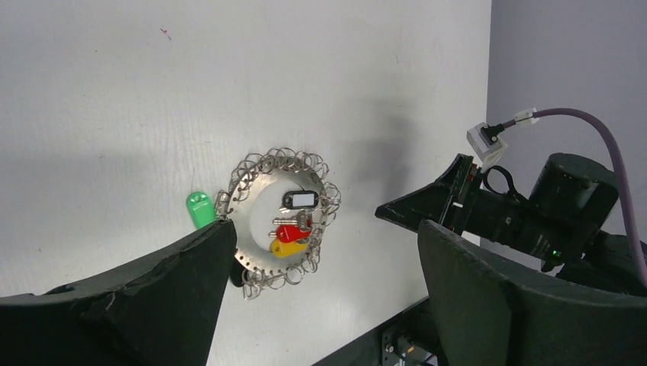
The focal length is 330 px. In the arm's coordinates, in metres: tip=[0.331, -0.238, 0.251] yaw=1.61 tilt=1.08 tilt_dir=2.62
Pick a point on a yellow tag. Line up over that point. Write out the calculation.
Yellow tag: pixel (284, 249)
Going straight down, the gripper lands at: (159, 198)
Gap right in the picture ≈ 0.135 m
Gap up in the picture ≈ -0.065 m
Picture right, in the arm's axes = (cos(yaw), sin(yaw)) = (cos(1.61), sin(1.61)) = (-0.039, 0.999)
Picture up, in the arm's axes = (-sin(yaw), cos(yaw)) = (-0.999, -0.039)
Move = gap right × picture right + gap up × picture up = 0.135 × (-0.039, 0.999) + (-0.065) × (-0.999, -0.039) = (0.060, 0.137) m
Target = tip + move = (0.331, -0.238) + (0.060, 0.137) = (0.391, -0.101) m
Length of the move = √(0.060² + 0.137²) = 0.150 m
Lined up to begin with (within 0.02 m)? 0.150 ≥ 0.02, so no
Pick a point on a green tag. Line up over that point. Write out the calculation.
Green tag: pixel (201, 206)
Going straight down, the gripper lands at: (159, 198)
Gap right in the picture ≈ 0.038 m
Gap up in the picture ≈ -0.008 m
Picture right, in the arm's axes = (cos(yaw), sin(yaw)) = (cos(1.61), sin(1.61)) = (-0.039, 0.999)
Picture up, in the arm's axes = (-sin(yaw), cos(yaw)) = (-0.999, -0.039)
Move = gap right × picture right + gap up × picture up = 0.038 × (-0.039, 0.999) + (-0.008) × (-0.999, -0.039) = (0.007, 0.038) m
Target = tip + move = (0.331, -0.238) + (0.007, 0.038) = (0.338, -0.200) m
Length of the move = √(0.007² + 0.038²) = 0.039 m
Lined up to begin with (within 0.02 m)? 0.039 ≥ 0.02, so no
